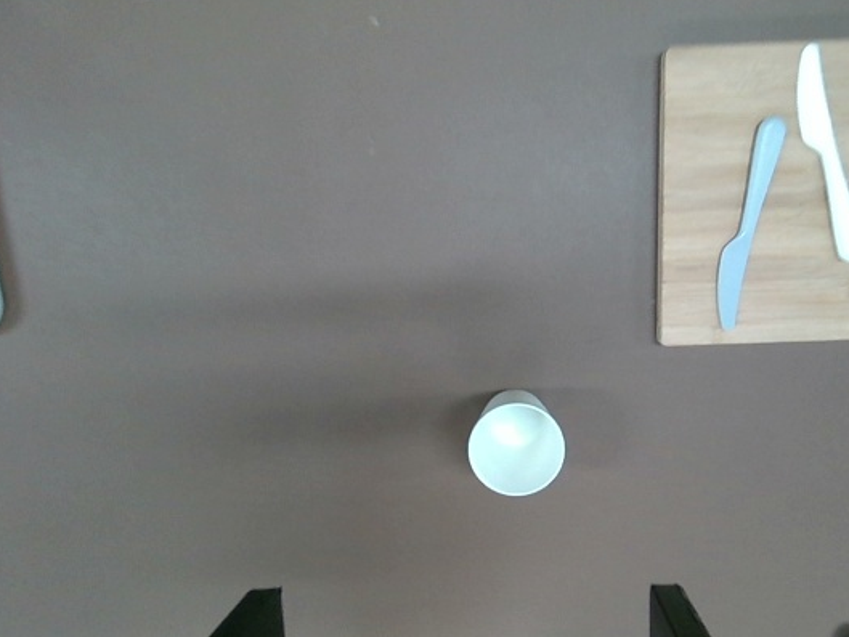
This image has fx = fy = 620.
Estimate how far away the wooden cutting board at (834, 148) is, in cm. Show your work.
Real size ≈ 24.4 cm
Opposite edges: (831, 40), (842, 339)
Apparent size = √((842 − 831)² + (339 − 40)²) = 299 px
Depth = focal length × real size / apparent size = 620 × 24.4 / 299 = 50.6 cm
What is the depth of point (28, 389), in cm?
55.8
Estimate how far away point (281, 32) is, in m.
0.494
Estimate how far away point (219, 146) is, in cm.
51.3
